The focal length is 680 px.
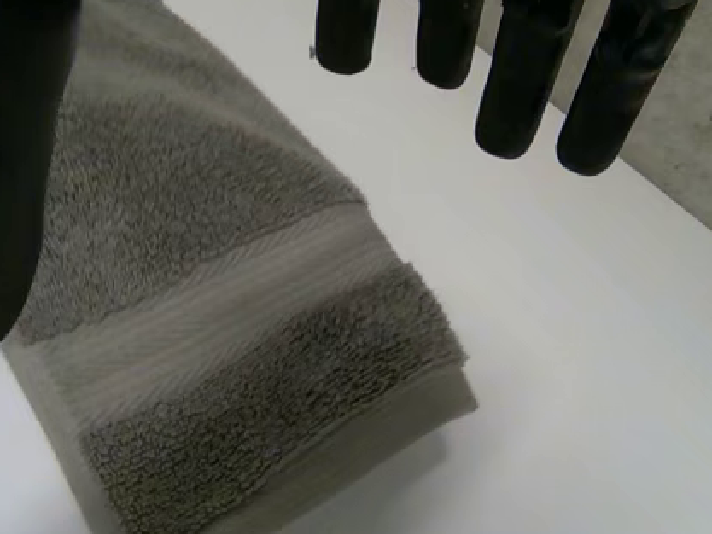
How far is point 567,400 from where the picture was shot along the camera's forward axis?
1.446 feet

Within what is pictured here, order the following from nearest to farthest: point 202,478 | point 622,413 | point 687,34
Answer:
point 202,478
point 622,413
point 687,34

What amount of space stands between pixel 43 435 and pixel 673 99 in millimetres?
581

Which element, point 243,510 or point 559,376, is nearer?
point 243,510

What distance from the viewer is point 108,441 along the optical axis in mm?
326

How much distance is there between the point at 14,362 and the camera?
0.345 metres

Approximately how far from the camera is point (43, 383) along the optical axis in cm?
34.1

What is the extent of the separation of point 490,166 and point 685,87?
0.207 m

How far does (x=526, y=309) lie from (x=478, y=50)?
346 mm

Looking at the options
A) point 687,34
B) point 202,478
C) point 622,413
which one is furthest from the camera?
point 687,34

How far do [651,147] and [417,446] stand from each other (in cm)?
41.0

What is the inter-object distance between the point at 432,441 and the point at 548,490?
0.245ft

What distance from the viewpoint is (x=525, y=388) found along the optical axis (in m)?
0.436

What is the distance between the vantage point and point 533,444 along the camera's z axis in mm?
412

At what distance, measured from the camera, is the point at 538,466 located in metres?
0.404

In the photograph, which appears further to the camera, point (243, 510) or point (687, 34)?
point (687, 34)

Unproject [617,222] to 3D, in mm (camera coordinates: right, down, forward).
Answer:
(219, -37, 574)

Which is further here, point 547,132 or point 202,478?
point 547,132

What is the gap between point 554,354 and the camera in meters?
0.460

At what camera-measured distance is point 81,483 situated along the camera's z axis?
0.319m

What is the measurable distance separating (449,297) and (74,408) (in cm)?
24.9

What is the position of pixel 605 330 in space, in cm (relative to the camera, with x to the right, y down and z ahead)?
(17.9, 4.6, 48.9)

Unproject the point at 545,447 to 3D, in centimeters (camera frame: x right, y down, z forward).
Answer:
(11.5, 11.1, 41.3)
